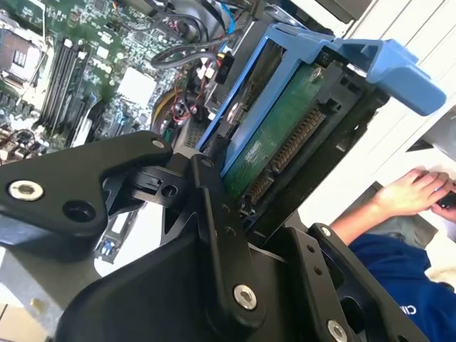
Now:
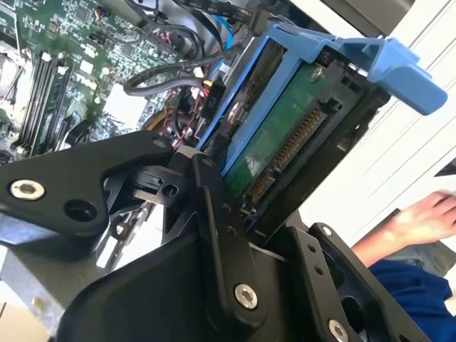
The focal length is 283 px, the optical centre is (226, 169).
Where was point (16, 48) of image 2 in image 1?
[41, 35]
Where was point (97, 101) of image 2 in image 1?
[111, 83]
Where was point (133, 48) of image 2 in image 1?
[145, 35]
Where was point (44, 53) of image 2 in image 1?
[66, 40]
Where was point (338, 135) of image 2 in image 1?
on the gripper
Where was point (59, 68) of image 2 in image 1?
[79, 53]
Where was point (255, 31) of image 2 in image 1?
[255, 16]
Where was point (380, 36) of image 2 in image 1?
[352, 21]
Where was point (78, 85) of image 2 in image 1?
[94, 69]
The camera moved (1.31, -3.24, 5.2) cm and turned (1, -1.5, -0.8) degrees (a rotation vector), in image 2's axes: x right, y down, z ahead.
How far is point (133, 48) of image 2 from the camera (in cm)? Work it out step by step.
Match in image 1: (145, 35)
Lens distortion: small
With the camera's turn undone = (145, 35) rotated by (-1, 1.5, 0.8) degrees = (155, 41)
Shift in x = 155 - 133 = 22 px
Pixels from centre = 155 - 226 = -71 px
Depth = (focal length * move right - pixels from centre * move ahead) / shift = (283 * 1.31 - (-71) * 5.2) / 22 = (370.73 - (-369.2)) / 22 = 739.93 / 22 = 33.6 cm
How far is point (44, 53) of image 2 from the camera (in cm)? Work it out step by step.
Match in image 1: (66, 40)
Lens distortion: small
With the camera's turn undone = (66, 40) rotated by (-1, 1.5, 0.8) degrees = (79, 46)
Shift in x = 79 - 44 = 35 px
Pixels from centre = 79 - 226 = -147 px
Depth = (focal length * move right - pixels from centre * move ahead) / shift = (283 * 1.31 - (-147) * 5.2) / 35 = (370.73 - (-764.4)) / 35 = 1135.13 / 35 = 32.4 cm
